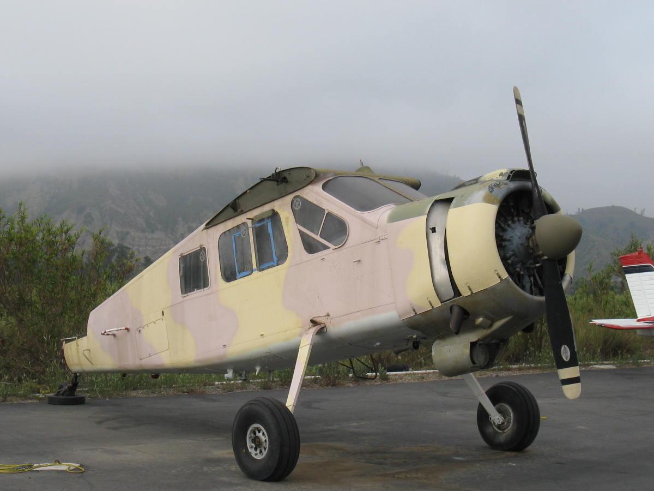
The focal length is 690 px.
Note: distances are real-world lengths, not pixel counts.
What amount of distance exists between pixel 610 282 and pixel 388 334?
1023 inches

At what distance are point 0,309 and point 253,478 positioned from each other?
36.4 ft

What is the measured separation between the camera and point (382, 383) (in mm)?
15990

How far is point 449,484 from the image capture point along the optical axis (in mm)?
6283

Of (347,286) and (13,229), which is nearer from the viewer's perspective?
(347,286)

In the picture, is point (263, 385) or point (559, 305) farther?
point (263, 385)

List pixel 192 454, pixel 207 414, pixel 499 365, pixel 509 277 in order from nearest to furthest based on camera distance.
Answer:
pixel 509 277, pixel 192 454, pixel 207 414, pixel 499 365

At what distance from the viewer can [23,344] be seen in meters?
14.8

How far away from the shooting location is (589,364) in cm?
2003

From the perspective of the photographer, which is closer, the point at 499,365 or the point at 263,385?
the point at 263,385

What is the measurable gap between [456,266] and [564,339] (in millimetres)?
1228

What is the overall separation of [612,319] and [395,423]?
14.2 m

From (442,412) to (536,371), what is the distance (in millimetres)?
8071

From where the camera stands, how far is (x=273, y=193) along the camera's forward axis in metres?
7.97

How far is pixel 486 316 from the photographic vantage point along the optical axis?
20.9ft

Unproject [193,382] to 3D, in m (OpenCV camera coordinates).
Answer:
(-3.05, 3.12, 15.83)

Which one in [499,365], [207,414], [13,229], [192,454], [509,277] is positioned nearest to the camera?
[509,277]

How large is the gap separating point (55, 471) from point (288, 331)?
8.79ft

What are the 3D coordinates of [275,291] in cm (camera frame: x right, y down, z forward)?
(-58, 51, 782)

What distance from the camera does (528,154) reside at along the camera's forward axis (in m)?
6.57

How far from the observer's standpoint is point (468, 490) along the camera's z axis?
19.9 feet

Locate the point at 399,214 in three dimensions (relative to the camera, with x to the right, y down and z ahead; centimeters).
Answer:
(71, -31, 677)

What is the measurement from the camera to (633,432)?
9.26 m
